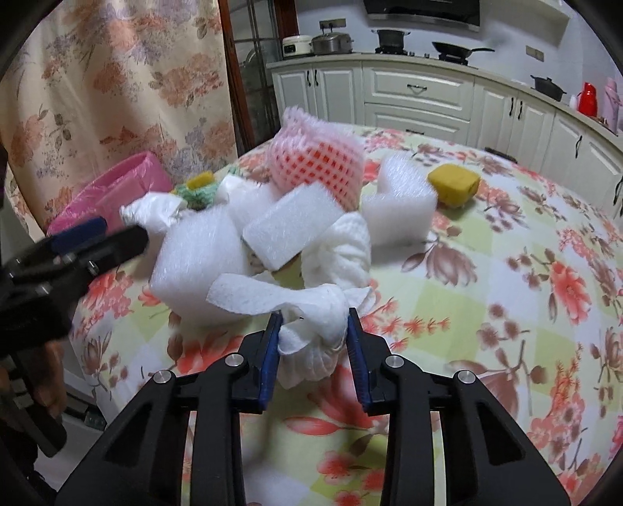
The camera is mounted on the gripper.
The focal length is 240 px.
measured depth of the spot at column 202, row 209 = 25.6 centimetres
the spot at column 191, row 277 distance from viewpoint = 13.5 centimetres
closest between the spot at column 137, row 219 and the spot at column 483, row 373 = The spot at column 483, row 373
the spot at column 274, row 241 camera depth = 13.1 centimetres
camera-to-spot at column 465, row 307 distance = 15.3 centimetres
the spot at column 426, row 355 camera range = 13.6 centimetres
